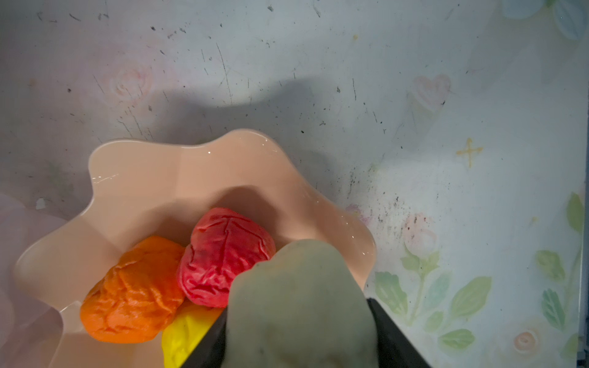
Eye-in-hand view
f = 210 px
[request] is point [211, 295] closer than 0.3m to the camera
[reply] yes
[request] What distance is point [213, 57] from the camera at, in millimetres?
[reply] 190mm or so.
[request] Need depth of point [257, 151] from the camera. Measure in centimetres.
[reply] Roughly 13.9cm.
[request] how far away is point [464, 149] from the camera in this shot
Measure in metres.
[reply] Roughly 0.201m from the viewpoint.
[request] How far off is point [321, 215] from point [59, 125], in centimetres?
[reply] Around 25.7cm.
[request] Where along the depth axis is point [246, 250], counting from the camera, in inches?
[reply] Roughly 5.6in.
